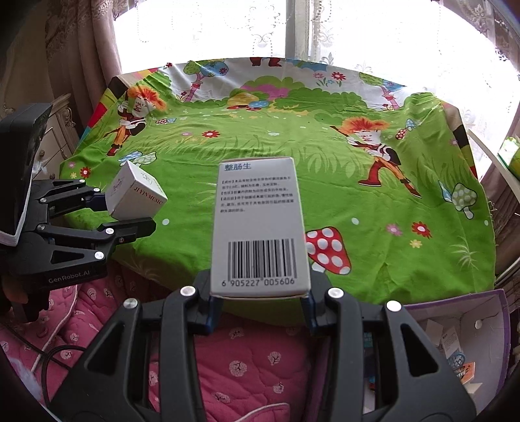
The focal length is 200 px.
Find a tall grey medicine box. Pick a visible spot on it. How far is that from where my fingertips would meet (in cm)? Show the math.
Where the fingertips would meet: at (264, 257), depth ≈ 12.9 cm
Tall grey medicine box: at (260, 227), depth ≈ 8.2 cm
Ahead = object depth - fingertip depth = 8.2 - 12.9 = -4.7 cm
Right of the fingertips ≈ -0.2 cm
Down from the fingertips ≈ -2.6 cm
Straight-line distance = sqrt(ahead^2 + right^2 + down^2) = sqrt((-4.7)^2 + (-0.2)^2 + (-2.6)^2) = 5.4 cm
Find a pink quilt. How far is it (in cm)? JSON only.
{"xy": [246, 360], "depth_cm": 16.0}
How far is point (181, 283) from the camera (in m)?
0.193
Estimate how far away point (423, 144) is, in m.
0.288
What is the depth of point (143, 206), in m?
0.146
